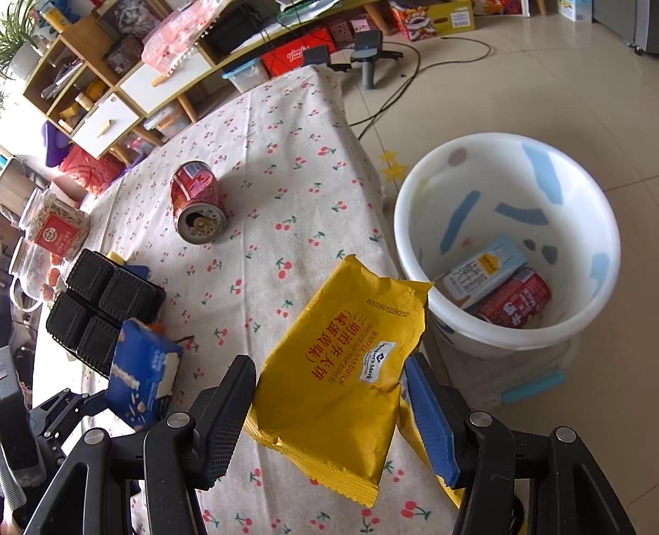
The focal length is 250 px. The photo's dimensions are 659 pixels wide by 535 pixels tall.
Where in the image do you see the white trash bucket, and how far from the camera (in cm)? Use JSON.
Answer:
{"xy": [412, 246], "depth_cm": 21.0}

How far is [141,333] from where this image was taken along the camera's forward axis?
0.699ft

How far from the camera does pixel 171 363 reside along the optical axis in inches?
8.55

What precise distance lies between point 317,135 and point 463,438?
0.986 ft

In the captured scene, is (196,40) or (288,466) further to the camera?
(196,40)

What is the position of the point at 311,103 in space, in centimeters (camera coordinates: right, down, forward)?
(-2.2, -21.0, 32.4)

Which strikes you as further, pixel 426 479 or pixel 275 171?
pixel 275 171

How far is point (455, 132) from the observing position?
2.053 feet

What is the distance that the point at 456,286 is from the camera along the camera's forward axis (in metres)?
0.33

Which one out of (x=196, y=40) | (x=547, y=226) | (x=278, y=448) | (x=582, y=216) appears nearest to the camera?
(x=278, y=448)

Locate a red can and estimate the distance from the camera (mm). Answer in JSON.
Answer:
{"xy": [515, 300], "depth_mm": 280}

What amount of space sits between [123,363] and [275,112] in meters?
0.32

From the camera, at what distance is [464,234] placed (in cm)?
34.8

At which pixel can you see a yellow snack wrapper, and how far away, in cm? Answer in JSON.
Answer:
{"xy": [342, 371], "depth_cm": 11.9}

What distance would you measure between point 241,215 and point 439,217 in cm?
19.7

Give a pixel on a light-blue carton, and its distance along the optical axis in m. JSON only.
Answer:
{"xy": [482, 275], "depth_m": 0.320}

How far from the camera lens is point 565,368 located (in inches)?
10.92

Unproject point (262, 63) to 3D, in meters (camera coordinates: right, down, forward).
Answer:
(-0.272, -0.863, 0.985)

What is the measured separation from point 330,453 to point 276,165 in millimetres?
266

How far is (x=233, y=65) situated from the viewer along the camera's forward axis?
95.8cm

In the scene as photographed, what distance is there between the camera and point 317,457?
0.321 feet
